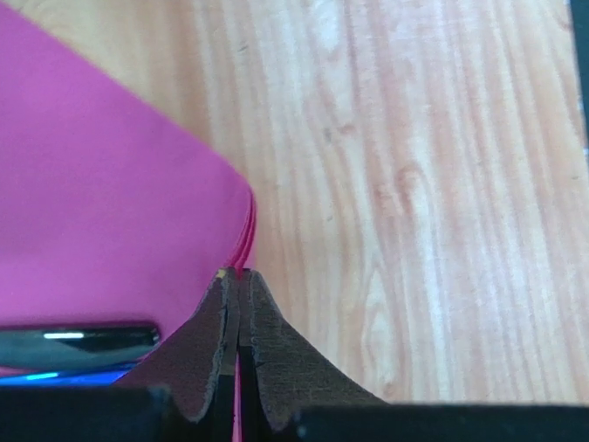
Operator: the point at (362,392) vs the point at (441,106), which is further away
Robot: point at (441,106)
Operator: Judging from the image, how far is the point at (489,183) from the point at (525,10), in millimeters?
Robot: 55
Operator: what depth is the point at (575,277) at
Use millimeters.
Robot: 195
Operator: For this image, determine the depth of the point at (369,92). Use millimeters.
Robot: 192
Operator: Can you tell how far the point at (489,183) is from the camera, in millimeters?
Robot: 193
Operator: Depth to the point at (174,155), please. Use millimeters.
Robot: 199
Operator: How far is the point at (369,92) from the point at (441,106), in millimeters?
Robot: 24
Operator: What's the as-the-crow-flies distance from the point at (575,277) to the point at (174,155), in millimeters?
Robot: 141
